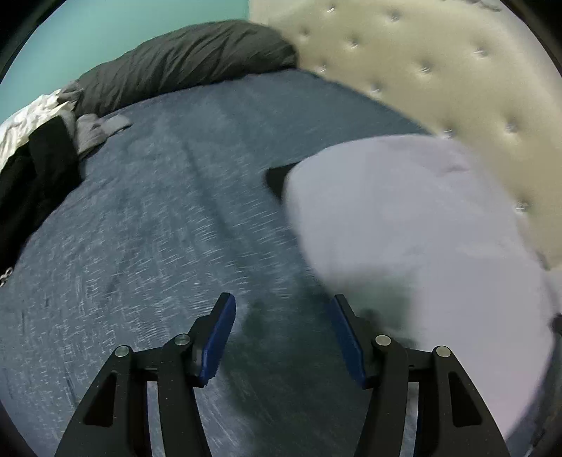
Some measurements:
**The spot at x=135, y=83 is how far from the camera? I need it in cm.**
34.3 centimeters from the camera.

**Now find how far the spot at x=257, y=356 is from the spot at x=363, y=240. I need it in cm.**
About 12.0 centimeters, straight-line.

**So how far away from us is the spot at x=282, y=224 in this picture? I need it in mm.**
216 millimeters from the camera.

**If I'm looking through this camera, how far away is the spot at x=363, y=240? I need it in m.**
Roughly 0.159 meters.

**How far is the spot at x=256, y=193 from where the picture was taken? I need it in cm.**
It's 23.9 centimeters away.

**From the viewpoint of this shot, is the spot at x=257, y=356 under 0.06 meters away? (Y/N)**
N

